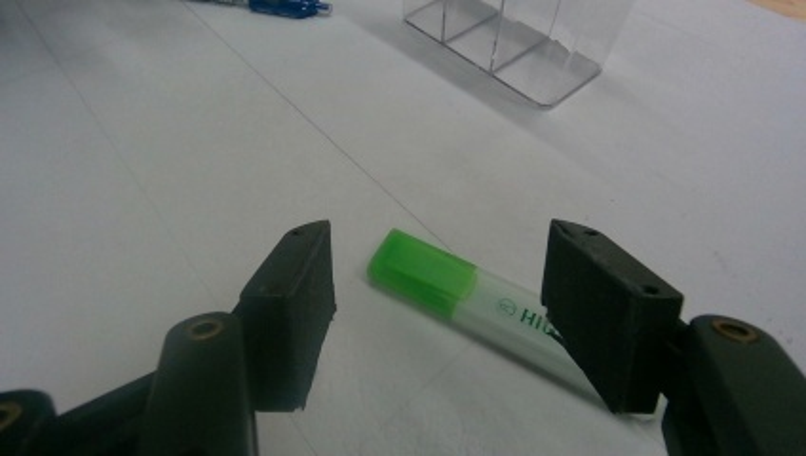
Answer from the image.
- How wide is the green cap at x=426, y=274, for grasping purposes? Roughly is fine. Tell me briefly.
- 22 millimetres
- What's the span of the green cap at x=426, y=274 along its longest direction? Roughly is fine. Tell me briefly.
- 39 millimetres.
- Checking: how far is the green highlighter at x=462, y=293 from my camera right now? Roughly is fine. Tell me briefly.
- I'd say 159 millimetres.
- Need depth of the green cap at x=426, y=274 from the camera. Roughly is fine. Tell me briefly.
- Close to 164 millimetres.
